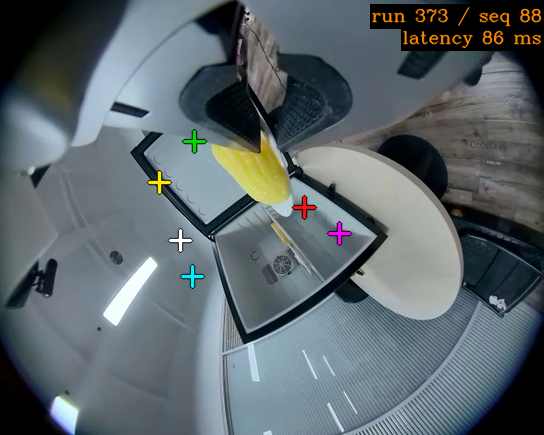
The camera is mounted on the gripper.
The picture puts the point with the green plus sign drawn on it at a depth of 33.0 centimetres.
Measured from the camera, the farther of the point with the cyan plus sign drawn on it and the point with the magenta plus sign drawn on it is the point with the cyan plus sign drawn on it.
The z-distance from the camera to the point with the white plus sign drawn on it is 246.2 centimetres.
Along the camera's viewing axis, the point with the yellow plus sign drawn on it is 33.0 centimetres out.
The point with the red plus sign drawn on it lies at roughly 58.3 centimetres from the camera.
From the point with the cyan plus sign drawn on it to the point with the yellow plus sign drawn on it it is 320.4 centimetres.
